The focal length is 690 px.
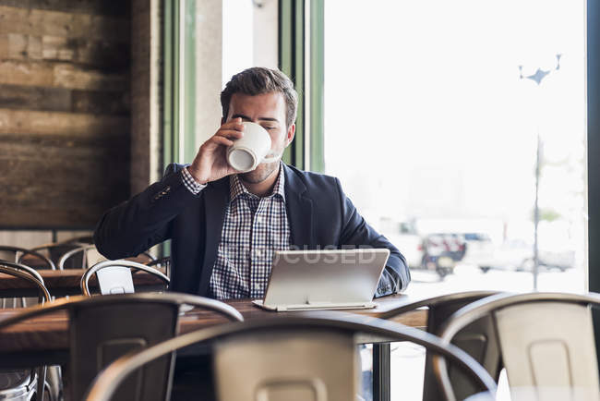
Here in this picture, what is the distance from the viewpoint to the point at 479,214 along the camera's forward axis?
7.60ft

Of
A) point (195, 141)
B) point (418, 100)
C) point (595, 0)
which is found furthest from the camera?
point (195, 141)

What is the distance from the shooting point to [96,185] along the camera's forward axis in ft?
21.0

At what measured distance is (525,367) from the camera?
121 centimetres

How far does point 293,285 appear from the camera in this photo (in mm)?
1698

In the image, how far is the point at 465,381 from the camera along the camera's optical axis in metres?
1.42

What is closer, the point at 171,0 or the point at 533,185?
the point at 533,185

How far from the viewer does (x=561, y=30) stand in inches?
87.3

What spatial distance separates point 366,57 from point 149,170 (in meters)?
3.08

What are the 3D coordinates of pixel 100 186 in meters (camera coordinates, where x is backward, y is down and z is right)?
(-6.41, -0.13, -1.86)

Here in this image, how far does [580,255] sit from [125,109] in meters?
5.04

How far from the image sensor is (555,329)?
3.99 ft

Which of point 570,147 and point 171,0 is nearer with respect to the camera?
point 570,147

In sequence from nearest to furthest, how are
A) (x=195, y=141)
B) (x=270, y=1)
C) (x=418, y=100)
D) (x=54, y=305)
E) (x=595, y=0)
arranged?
(x=54, y=305), (x=595, y=0), (x=418, y=100), (x=270, y=1), (x=195, y=141)

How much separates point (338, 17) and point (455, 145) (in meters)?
1.42

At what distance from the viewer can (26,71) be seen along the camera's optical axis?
6105 mm

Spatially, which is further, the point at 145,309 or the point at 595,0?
the point at 595,0

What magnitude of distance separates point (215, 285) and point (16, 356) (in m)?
0.81

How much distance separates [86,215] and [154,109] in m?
1.36

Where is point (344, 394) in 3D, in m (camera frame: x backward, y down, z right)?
(-0.85, 0.24, 0.06)

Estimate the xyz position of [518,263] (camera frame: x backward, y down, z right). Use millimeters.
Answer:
(-2283, 209, 723)

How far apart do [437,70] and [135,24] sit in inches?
171

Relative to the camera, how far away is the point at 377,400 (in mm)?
2029
